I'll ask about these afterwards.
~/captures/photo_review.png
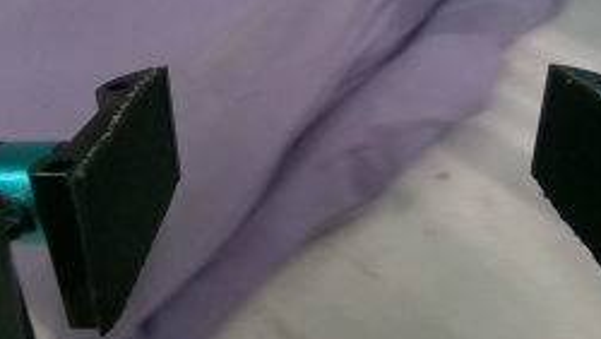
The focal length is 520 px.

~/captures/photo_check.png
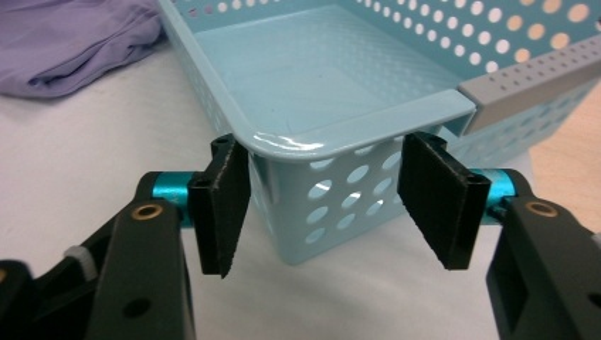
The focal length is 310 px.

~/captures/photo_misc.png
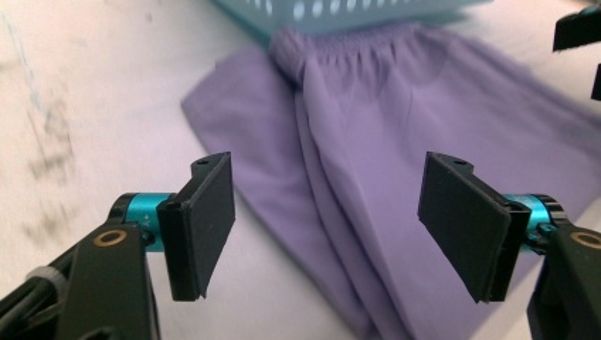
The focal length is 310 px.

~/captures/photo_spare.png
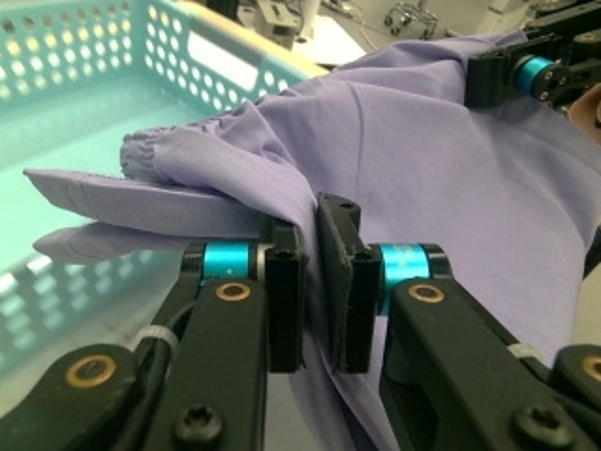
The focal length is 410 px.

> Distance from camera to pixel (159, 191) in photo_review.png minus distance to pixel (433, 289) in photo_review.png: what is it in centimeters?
-2.6
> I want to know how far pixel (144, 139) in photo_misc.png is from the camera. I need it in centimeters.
17.1
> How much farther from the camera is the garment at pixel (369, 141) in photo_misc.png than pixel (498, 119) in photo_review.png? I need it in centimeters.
4.1
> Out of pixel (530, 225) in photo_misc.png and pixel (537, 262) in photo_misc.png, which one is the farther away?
pixel (537, 262) in photo_misc.png
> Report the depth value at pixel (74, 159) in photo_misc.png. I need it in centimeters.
15.7
